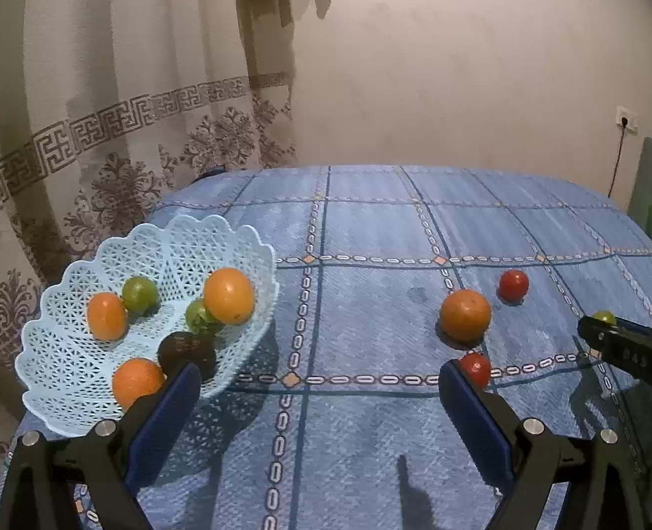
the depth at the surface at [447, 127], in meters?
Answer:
Depth: 1.006 m.
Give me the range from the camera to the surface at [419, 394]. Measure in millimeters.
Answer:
Around 176 mm.
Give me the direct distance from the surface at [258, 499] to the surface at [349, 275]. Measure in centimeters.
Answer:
Estimated: 19.6 cm.
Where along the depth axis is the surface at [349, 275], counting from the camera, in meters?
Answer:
0.272 m, roughly.
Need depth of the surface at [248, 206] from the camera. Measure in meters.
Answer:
Estimated at 0.384 m.
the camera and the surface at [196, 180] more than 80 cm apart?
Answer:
No
